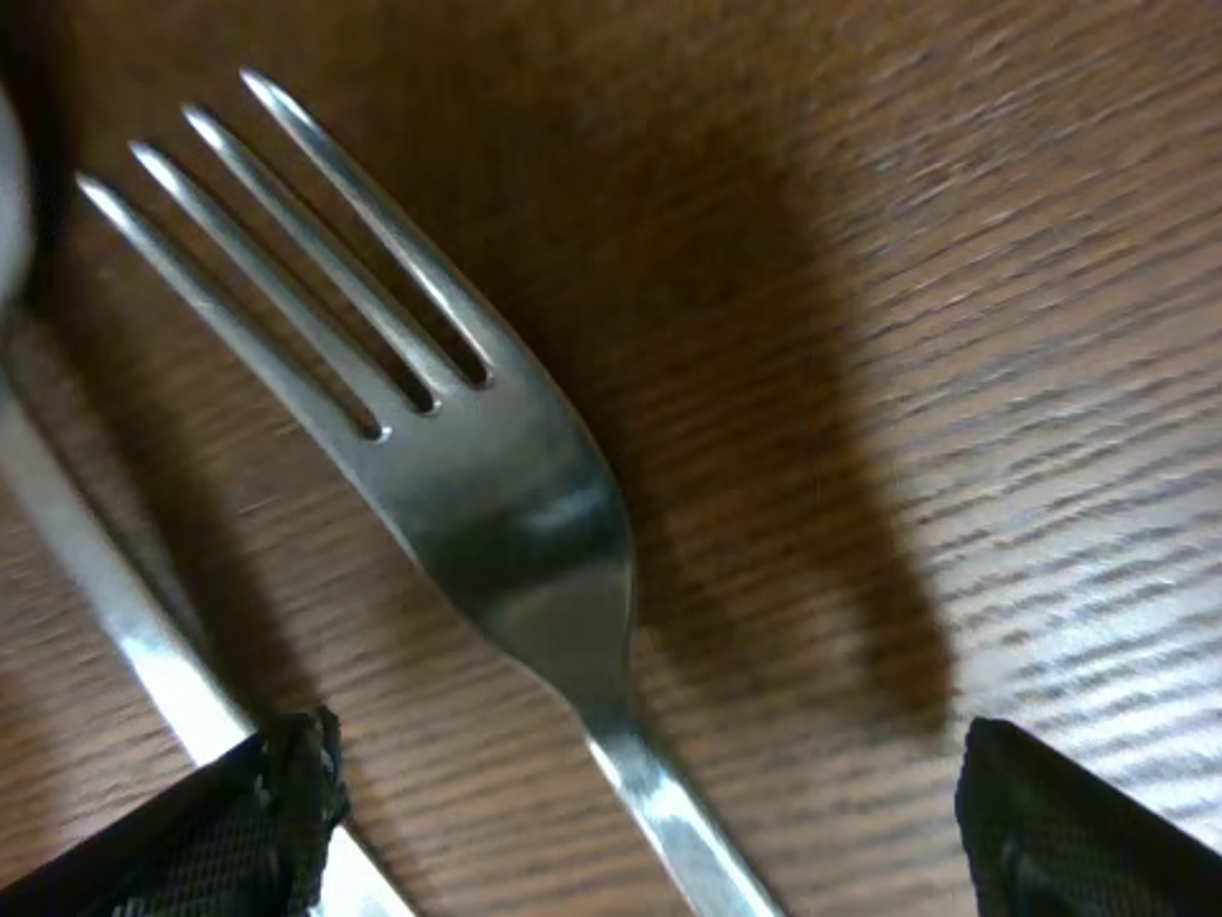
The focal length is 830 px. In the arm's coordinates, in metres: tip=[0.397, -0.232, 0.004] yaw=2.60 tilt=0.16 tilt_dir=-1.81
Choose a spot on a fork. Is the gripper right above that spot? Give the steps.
Fork: at (479, 475)
Going straight down, the gripper lands at: (641, 711)
Gap right in the image ≈ -0.019 m
Gap up in the image ≈ 0.031 m
Image right, in the arm's axes = (cos(yaw), sin(yaw)) = (cos(2.60), sin(2.60)) = (-0.857, 0.516)
Image up, in the arm's axes = (-sin(yaw), cos(yaw)) = (-0.516, -0.857)
Move = gap right × image right + gap up × image up = -0.019 × (-0.857, 0.516) + 0.031 × (-0.516, -0.857) = (0.000, -0.036) m
Target = tip + move = (0.397, -0.232) + (0.000, -0.036) = (0.397, -0.268) m
Distance to move = √(0.000² + (-0.036)²) = 0.036 m
Lined up (within 0.02 m)? 0.036 ≥ 0.02, so no
